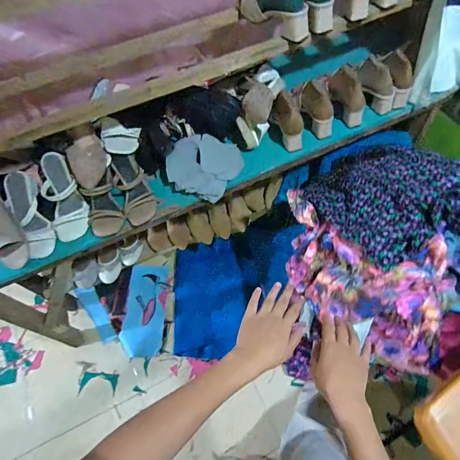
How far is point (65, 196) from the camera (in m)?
0.80
